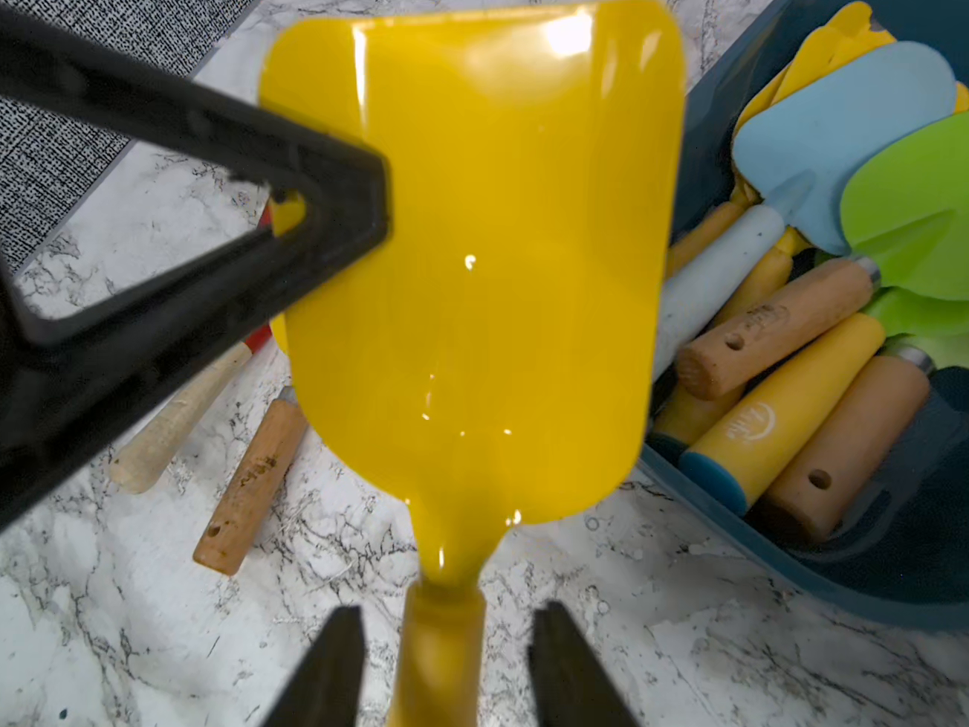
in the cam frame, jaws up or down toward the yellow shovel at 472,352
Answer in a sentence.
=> Shift up, then it points at the yellow shovel at 472,352.
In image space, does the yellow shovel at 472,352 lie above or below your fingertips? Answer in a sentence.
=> The yellow shovel at 472,352 appears above the fingertips in the photo.
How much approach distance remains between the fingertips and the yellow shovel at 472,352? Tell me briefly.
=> 19 millimeters.
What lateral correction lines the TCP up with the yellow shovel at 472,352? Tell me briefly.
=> For the yellow shovel at 472,352: 4 millimeters right.
